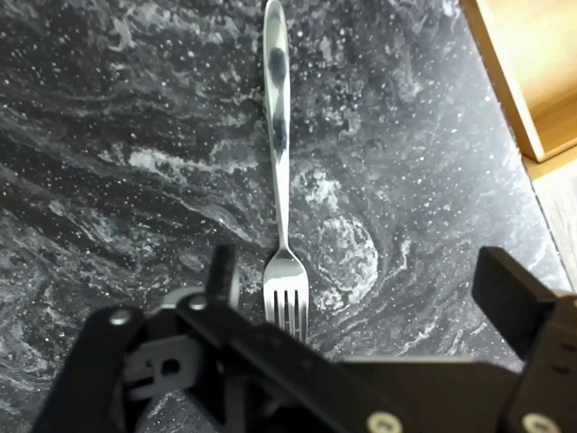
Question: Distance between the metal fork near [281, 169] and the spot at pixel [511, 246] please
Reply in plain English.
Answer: Straight-line distance, the metal fork near [281, 169] to the spot at pixel [511, 246]: 14.5 centimeters.

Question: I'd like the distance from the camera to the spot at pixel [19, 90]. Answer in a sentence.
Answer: The spot at pixel [19, 90] appears at a camera distance of 21.5 centimeters.

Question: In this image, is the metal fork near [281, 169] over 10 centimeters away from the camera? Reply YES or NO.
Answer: YES

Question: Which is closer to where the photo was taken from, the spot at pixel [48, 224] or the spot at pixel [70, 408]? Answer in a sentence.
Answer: The nearer to the camera, of the spot at pixel [48, 224] and the spot at pixel [70, 408], is the spot at pixel [70, 408].

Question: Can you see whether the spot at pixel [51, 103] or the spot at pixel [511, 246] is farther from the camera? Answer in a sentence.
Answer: Of the spot at pixel [51, 103] and the spot at pixel [511, 246], the one sitting further away is the spot at pixel [511, 246].

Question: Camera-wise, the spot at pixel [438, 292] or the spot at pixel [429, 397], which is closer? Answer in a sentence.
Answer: Between the spot at pixel [438, 292] and the spot at pixel [429, 397], the one more in the foreground is the spot at pixel [429, 397].

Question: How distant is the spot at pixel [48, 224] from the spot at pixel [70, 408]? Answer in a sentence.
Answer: The distance of the spot at pixel [70, 408] from the spot at pixel [48, 224] is about 19.5 centimeters.

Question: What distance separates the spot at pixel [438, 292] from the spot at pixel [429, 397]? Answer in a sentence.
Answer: The 3D distance between the spot at pixel [438, 292] and the spot at pixel [429, 397] comes to 19.9 centimeters.

